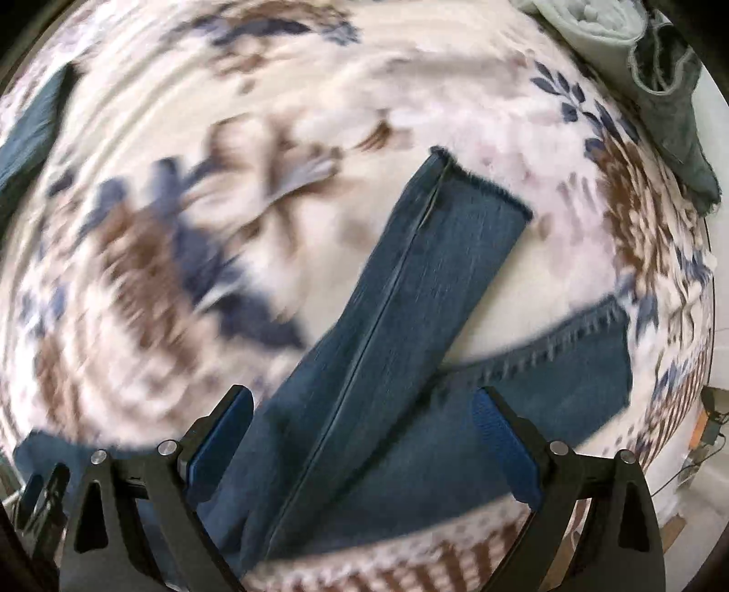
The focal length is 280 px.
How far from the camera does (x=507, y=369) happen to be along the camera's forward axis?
157 millimetres

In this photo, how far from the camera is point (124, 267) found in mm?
128

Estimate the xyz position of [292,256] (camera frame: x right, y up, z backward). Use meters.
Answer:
(-0.038, 0.030, -0.146)

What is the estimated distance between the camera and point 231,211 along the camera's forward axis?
0.141m

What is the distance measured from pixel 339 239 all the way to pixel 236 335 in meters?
0.079

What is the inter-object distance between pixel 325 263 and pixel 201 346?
0.090m

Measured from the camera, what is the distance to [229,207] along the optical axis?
14.0 cm

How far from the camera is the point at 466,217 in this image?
5.71 inches

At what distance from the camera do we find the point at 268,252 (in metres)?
0.145

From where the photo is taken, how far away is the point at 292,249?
145mm

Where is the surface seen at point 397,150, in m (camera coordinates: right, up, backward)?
(0.020, 0.096, -0.145)

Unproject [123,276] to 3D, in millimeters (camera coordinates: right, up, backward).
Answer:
(-153, 23, -128)

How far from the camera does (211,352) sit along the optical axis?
14.7 centimetres

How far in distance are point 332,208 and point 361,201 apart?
0.054 feet

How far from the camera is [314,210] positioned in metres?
0.145
